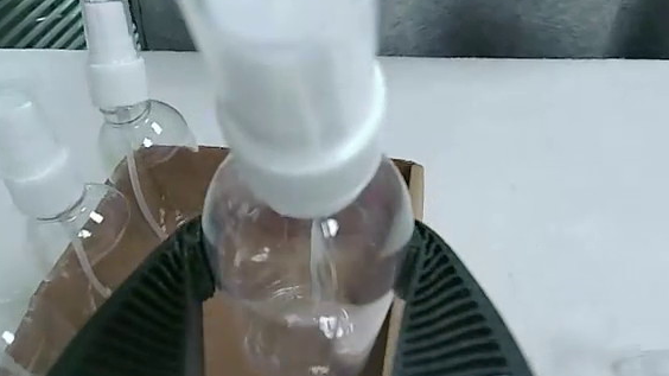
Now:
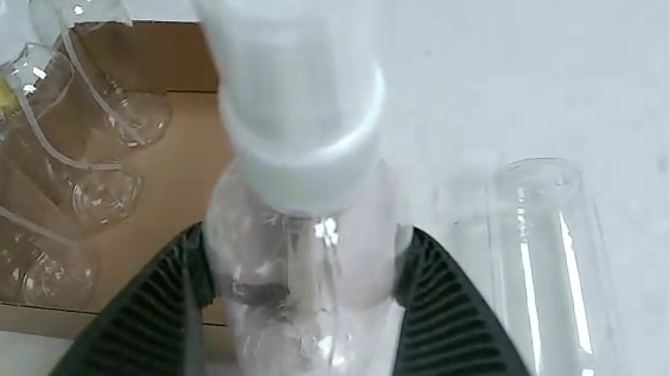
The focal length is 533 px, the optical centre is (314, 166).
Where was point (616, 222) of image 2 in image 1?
out of view
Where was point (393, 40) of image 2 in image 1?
[473, 171]
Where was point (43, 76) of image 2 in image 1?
[99, 220]
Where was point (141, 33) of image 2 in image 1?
[208, 158]
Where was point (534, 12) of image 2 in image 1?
[632, 147]
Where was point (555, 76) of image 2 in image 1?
[665, 225]
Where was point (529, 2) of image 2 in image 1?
[626, 136]
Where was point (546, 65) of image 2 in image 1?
[653, 212]
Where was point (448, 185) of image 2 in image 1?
[549, 357]
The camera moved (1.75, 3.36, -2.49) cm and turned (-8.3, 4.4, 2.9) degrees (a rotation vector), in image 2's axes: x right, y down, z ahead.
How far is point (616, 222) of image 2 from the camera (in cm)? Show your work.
In image 1: out of view, so can't triangulate
Depth by eye ~ 25.5 cm
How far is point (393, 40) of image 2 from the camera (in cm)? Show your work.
In image 1: (473, 171)
Lens distortion: small
With the camera's turn undone = (473, 171) rotated by (8.3, -4.4, -2.9) degrees = (429, 87)
Parallax in y = 87 - 40 = 47 px
Pixels from centre = 87 - 166 = -79 px
Depth = (focal length * move down - pixels from centre * move ahead) / parallax = (533 * 3.36 - (-79) * (-2.49)) / 47 = (1790.88 - 196.71) / 47 = 1594.17 / 47 = 33.9 cm
